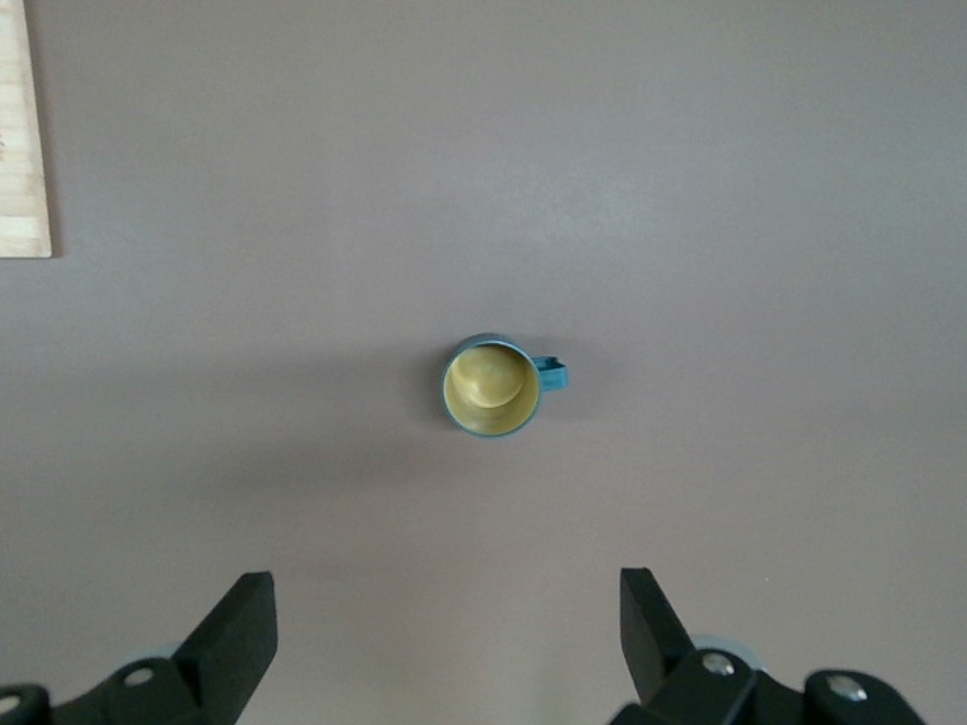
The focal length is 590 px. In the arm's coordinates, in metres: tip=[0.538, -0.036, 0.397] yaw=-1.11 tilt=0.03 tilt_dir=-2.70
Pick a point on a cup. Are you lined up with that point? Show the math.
Cup: at (494, 384)
Where the gripper would land: (471, 367)
Gap right in the picture ≈ 0.021 m
Gap up in the picture ≈ -0.016 m
Picture right, in the arm's axes = (cos(yaw), sin(yaw)) = (cos(-1.11), sin(-1.11)) = (0.445, -0.896)
Picture up, in the arm's axes = (-sin(yaw), cos(yaw)) = (0.896, 0.445)
Move = gap right · picture right + gap up · picture up = 0.021 · (0.445, -0.896) + (-0.016) · (0.896, 0.445) = (-0.005, -0.026) m
New position = tip + move = (0.538, -0.036) + (-0.005, -0.026) = (0.533, -0.062) m
Distance to move = √((-0.005)² + (-0.026)²) = 0.026 m
Lined up (within 0.02 m)? 0.026 ≥ 0.02, so no
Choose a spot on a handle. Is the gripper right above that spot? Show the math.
Handle: at (552, 370)
Where the gripper would land: (471, 367)
Gap right in the picture ≈ 0.069 m
Gap up in the picture ≈ 0.004 m
Picture right, in the arm's axes = (cos(yaw), sin(yaw)) = (cos(-1.11), sin(-1.11)) = (0.445, -0.896)
Picture up, in the arm's axes = (-sin(yaw), cos(yaw)) = (0.896, 0.445)
Move = gap right · picture right + gap up · picture up = 0.069 · (0.445, -0.896) + 0.004 · (0.896, 0.445) = (0.034, -0.060) m
New position = tip + move = (0.538, -0.036) + (0.034, -0.060) = (0.572, -0.096) m
Distance to move = √(0.034² + (-0.060)²) = 0.069 m
Lined up (within 0.02 m)? 0.069 ≥ 0.02, so no
